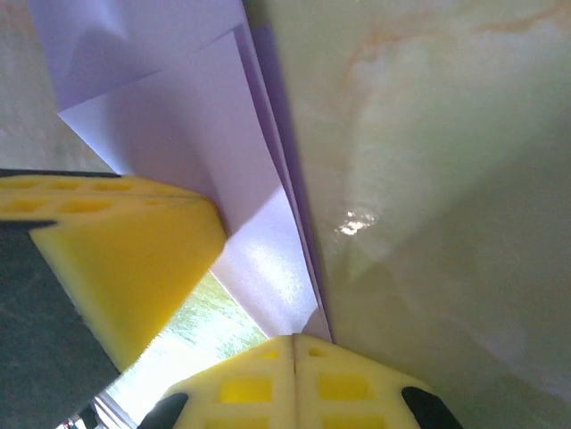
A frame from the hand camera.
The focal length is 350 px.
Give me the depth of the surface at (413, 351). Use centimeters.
about 7.2 cm
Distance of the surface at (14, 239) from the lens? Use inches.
about 2.4 in
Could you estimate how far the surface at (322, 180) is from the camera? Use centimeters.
about 7.1 cm
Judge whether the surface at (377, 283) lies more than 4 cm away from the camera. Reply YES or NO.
YES
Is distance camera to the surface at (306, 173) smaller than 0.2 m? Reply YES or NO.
YES
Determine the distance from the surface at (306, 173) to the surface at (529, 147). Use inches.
about 1.5 in
